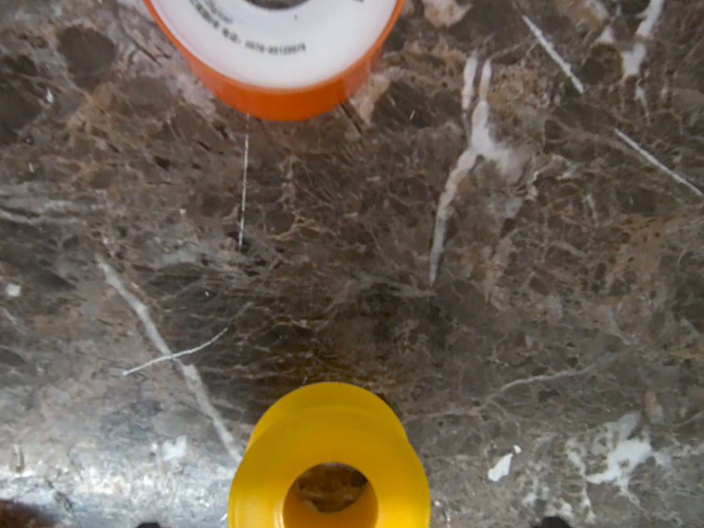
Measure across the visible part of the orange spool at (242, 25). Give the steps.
Real span ≈ 6.0 cm
Edges: (158, 25), (394, 25)
Span in pixels = 394 − 158 = 236 px
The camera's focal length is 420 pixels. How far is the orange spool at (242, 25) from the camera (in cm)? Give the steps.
Depth = focal length × real span / span in pixels = 420 × 6.0 / 236 = 10.7 cm
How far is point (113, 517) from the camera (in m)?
0.14
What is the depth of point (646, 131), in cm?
14.6
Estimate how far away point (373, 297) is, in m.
0.14
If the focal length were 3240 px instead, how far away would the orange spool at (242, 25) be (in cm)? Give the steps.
Depth = focal length × real span / span in pixels = 3240 × 6.0 / 236 = 82.4 cm
